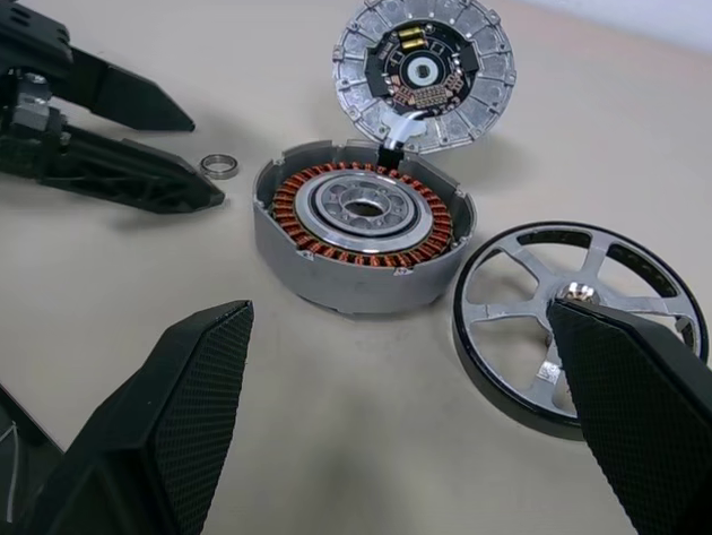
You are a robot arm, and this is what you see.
Operator: How far away from the viewer does point (104,238) sit (mm)? A rough figure will do. Format: JSON
Robot: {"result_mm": 188}
Operator: Find the distance between the motor housing at (362,239) and the camera. In mm, please. A rough figure will do. Format: JSON
Robot: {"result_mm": 176}
Operator: Find the distance between point (272,498) and the camera. In mm, please. A rough figure will do. Format: JSON
Robot: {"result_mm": 125}
Operator: What is the distance between the camera and the lid at (423,72) (mm)? A rough figure will do. Format: JSON
Robot: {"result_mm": 227}
Operator: What's nearer the camera in this picture, point (513,333) or point (353,143)? Format: JSON
Robot: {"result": "point (513,333)"}
Operator: How far away does point (427,486) sit from the point where this was shot (mm)? A rough figure will do. Format: JSON
Robot: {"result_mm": 134}
Operator: Need depth of point (385,420) from the camera. In mm, please. A rough figure will do. Format: JSON
Robot: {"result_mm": 149}
